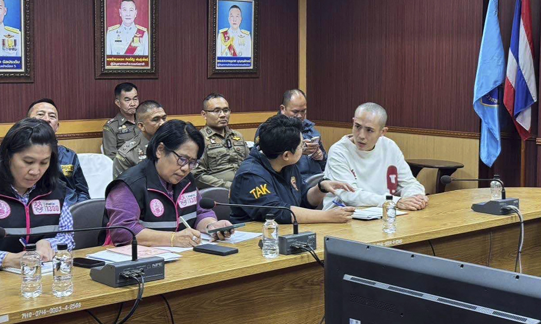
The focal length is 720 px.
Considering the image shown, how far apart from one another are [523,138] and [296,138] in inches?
137

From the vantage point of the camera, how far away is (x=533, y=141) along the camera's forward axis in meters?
6.36

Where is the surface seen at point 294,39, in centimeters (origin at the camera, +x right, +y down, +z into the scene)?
(27, -140, 823)

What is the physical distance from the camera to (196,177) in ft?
18.5

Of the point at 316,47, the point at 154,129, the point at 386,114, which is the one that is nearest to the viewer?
the point at 386,114

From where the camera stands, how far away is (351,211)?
3465 mm

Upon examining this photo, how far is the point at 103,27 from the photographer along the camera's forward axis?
6.63 m

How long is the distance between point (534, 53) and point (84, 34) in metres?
4.03

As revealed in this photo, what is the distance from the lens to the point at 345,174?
13.3 feet

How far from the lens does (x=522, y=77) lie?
6223mm

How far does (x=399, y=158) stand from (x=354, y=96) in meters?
3.70

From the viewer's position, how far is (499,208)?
371cm

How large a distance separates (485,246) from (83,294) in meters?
2.19

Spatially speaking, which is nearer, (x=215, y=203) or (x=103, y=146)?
(x=215, y=203)

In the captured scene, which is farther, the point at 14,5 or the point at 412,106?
the point at 412,106

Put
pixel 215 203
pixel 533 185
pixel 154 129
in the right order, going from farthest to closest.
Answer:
pixel 533 185 > pixel 154 129 > pixel 215 203

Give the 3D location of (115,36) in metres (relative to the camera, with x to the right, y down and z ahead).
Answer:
(-1.45, -1.18, 6.72)

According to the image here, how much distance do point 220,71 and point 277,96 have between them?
2.81 ft

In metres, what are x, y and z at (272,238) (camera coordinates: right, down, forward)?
(0.01, 0.30, 2.81)

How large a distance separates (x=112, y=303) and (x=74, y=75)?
466cm

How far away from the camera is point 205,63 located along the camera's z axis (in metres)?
7.45

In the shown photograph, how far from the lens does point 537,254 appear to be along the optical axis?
3.94 m
